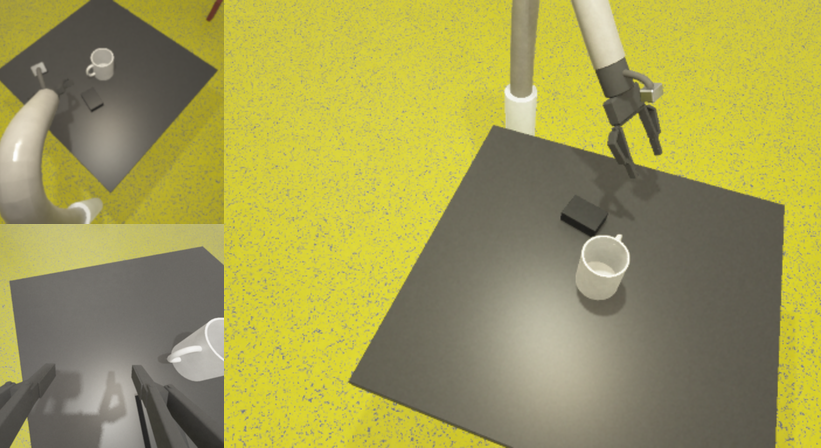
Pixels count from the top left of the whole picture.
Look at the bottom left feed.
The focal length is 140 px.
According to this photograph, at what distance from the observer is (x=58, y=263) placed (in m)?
1.367

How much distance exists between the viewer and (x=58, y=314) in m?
0.335

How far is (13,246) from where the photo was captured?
1403mm

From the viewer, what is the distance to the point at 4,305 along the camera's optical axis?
1.061 m

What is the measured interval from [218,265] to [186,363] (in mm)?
460

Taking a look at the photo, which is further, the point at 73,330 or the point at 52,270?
the point at 52,270

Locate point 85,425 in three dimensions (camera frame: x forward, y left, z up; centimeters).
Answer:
(23.8, 4.8, -15.8)

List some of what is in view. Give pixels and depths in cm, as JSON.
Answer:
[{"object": "mug", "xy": [206, 359], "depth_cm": 23.6}]

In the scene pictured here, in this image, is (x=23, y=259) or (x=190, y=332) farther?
(x=23, y=259)

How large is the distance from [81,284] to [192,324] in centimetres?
32.4

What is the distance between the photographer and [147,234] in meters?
1.846

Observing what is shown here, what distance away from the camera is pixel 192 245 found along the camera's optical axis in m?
1.856

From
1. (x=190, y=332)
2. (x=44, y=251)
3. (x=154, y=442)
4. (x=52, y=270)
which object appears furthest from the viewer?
(x=44, y=251)

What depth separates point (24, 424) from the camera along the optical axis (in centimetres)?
73.6

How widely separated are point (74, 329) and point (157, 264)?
0.374m

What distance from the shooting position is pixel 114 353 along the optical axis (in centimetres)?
30.8

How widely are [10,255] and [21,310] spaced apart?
1.511 m

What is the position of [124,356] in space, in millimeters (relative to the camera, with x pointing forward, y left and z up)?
(308, -27, -47)
